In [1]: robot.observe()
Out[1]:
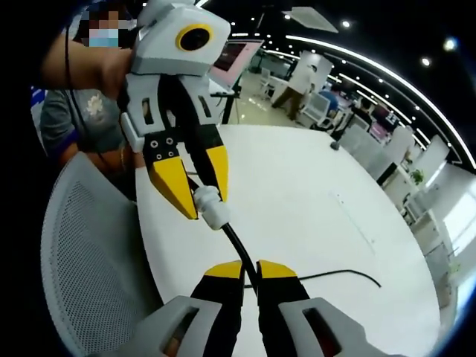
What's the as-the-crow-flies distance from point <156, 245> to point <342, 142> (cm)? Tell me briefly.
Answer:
Straight-line distance, point <156, 245> to point <342, 142>: 129.5 centimeters.
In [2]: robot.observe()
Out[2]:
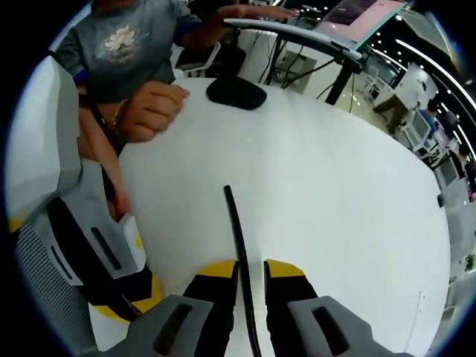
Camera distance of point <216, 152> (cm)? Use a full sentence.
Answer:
The camera is separated from point <216, 152> by 18.3 centimeters.
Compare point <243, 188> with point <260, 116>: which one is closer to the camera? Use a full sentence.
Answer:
Between point <260, 116> and point <243, 188>, the nearer to the camera turns out to be point <243, 188>.
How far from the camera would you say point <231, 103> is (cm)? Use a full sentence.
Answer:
Point <231, 103> appears at a camera distance of 22.6 centimeters.
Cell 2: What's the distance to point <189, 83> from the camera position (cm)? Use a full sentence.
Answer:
Point <189, 83> appears at a camera distance of 25.6 centimeters.
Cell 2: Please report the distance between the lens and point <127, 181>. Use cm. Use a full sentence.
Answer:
Point <127, 181> has a depth from the camera of 14.7 centimeters.
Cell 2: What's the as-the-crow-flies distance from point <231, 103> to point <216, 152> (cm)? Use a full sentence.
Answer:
The distance from point <231, 103> to point <216, 152> is 10.1 centimeters.
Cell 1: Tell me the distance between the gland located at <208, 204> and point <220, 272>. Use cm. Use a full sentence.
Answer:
Between the gland located at <208, 204> and point <220, 272>, the distance is 4.9 centimeters.
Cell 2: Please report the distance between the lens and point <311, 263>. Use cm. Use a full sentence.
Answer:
The scene depth at point <311, 263> is 13.7 centimeters.
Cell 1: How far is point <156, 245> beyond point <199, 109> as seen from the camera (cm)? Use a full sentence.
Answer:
Measured from the camera, point <156, 245> sits behind point <199, 109> by 12.0 centimeters.
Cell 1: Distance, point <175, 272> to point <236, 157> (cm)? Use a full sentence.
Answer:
Going straight from point <175, 272> to point <236, 157> covers 37.3 centimeters.
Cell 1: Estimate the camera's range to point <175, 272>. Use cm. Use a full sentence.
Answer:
Point <175, 272> is at a depth of 22.5 centimeters.
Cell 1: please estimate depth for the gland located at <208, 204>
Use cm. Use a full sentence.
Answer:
The z-distance from the camera to the gland located at <208, 204> is 11.1 centimeters.
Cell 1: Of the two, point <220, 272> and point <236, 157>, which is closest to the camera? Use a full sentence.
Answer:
Measured from the camera, the closer of point <220, 272> and point <236, 157> is point <220, 272>.
